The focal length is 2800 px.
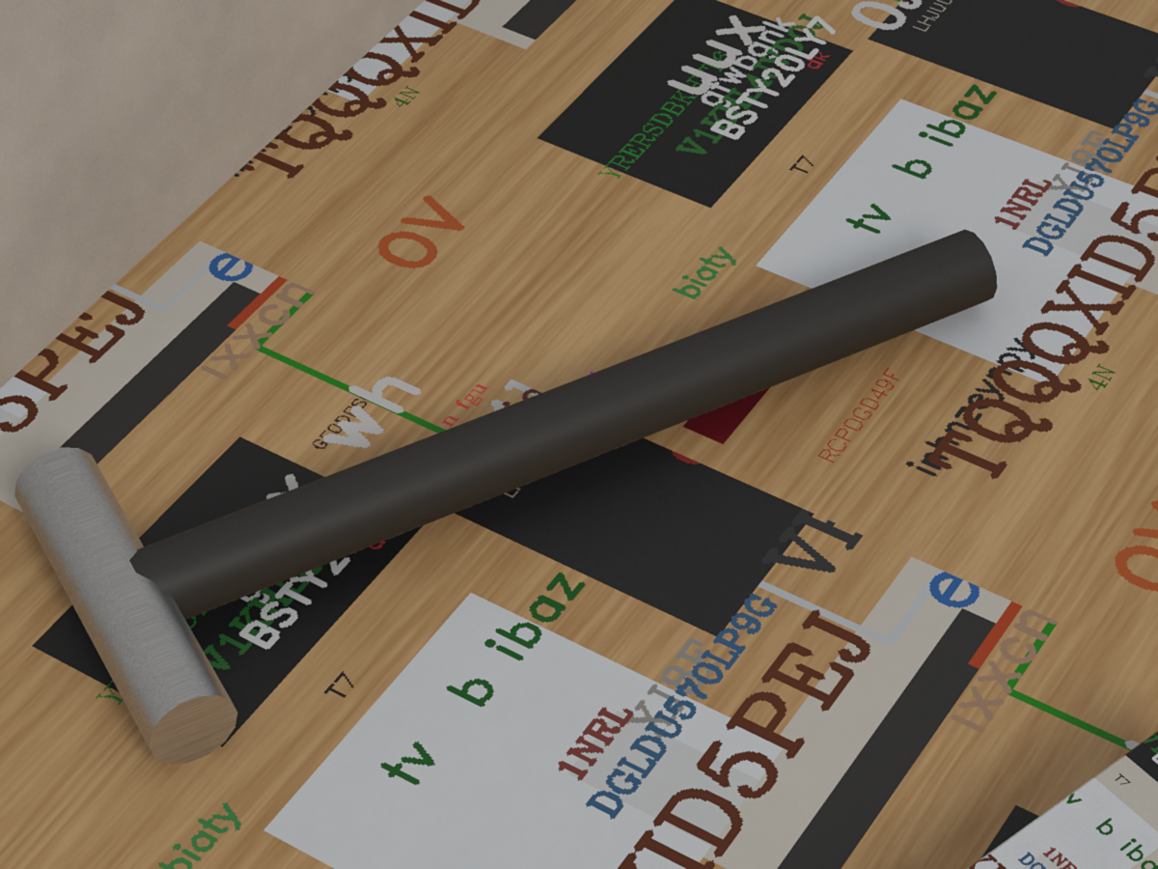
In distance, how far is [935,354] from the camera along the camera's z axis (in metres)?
0.910

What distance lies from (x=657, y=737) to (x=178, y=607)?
144mm

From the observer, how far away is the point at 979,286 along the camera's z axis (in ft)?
2.980

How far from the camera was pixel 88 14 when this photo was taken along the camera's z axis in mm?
871

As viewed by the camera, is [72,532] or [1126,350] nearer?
[72,532]

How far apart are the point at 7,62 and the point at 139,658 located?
0.619ft

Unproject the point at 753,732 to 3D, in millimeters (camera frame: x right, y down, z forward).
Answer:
(50, 85, 804)

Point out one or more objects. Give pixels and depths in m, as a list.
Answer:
- hammer (435, 479): 0.845 m

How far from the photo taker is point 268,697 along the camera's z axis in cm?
81.6

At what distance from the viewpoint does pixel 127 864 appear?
2.547 feet

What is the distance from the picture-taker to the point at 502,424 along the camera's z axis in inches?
33.71

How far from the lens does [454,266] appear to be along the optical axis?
0.944 metres

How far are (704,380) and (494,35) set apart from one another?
21.5 cm

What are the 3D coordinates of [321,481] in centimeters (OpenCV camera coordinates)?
(-7.7, 1.4, 84.3)

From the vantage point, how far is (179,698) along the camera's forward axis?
783 mm

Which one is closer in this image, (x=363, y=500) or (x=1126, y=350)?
(x=363, y=500)

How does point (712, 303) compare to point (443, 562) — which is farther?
point (712, 303)

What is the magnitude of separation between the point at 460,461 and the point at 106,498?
0.107 m
